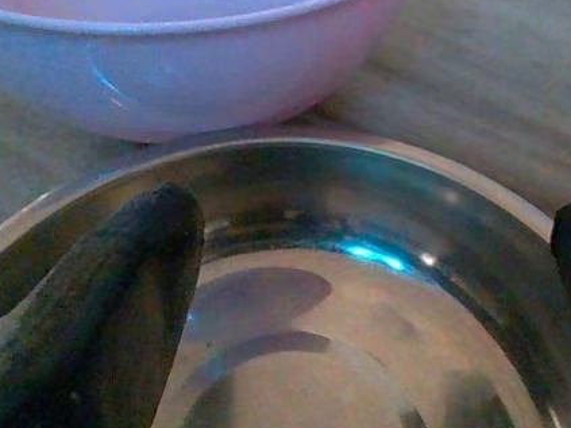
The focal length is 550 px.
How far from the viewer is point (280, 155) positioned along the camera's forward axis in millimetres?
135

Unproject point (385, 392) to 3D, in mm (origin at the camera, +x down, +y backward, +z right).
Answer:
(39, -120, 22)

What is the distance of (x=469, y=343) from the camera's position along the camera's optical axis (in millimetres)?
124

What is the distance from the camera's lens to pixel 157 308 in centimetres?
8.0

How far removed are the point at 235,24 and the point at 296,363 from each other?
0.242 ft

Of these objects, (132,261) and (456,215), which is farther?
(456,215)

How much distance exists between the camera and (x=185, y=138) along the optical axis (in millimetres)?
136

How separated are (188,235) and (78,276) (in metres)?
0.02

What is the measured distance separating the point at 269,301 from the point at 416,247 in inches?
1.52

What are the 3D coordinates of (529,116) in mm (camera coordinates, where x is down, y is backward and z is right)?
(-32, -172, 81)

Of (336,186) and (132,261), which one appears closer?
(132,261)

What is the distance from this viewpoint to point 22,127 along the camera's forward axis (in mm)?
165

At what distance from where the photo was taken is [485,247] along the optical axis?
0.416 ft

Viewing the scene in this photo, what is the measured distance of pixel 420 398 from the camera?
0.12 meters

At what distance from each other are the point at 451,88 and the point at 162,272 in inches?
5.27

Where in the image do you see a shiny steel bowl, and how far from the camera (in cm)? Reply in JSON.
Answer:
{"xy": [307, 380], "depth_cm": 12.2}

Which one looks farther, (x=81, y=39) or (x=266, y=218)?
(x=266, y=218)

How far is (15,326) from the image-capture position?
0.06 m
